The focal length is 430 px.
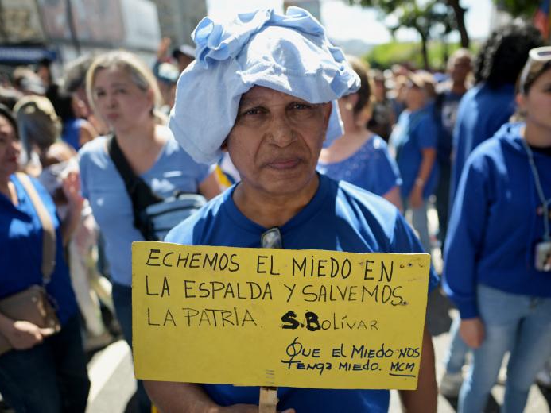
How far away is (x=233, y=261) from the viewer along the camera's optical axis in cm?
101

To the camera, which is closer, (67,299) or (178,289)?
(178,289)

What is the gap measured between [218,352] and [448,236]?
1378 mm

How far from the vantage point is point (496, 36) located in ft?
9.51

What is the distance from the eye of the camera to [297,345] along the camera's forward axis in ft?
3.44

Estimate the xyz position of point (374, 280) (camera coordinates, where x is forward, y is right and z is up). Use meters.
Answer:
(1.01, 0.23, -0.17)

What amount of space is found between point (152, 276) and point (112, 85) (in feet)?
4.61

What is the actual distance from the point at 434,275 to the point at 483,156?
2.73ft

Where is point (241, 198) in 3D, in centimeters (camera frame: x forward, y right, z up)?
(125, -10, 2)

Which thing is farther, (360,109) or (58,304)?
(360,109)

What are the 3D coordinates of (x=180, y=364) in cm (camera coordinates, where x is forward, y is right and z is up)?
(107, -23, -39)

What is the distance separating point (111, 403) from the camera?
2874 mm

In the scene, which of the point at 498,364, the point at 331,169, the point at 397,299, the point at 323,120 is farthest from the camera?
the point at 331,169

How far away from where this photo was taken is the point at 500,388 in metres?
2.75

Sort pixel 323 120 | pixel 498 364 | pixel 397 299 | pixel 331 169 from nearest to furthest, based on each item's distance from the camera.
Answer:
pixel 397 299 → pixel 323 120 → pixel 498 364 → pixel 331 169

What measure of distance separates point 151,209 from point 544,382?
2.69m

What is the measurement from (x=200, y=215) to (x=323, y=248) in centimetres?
39

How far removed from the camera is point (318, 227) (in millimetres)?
1182

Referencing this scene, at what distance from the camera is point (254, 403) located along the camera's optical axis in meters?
1.17

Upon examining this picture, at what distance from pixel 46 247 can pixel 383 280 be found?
1.73 m

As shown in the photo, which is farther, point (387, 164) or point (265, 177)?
point (387, 164)

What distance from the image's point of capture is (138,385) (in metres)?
2.09

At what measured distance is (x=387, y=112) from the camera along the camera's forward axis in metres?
6.84
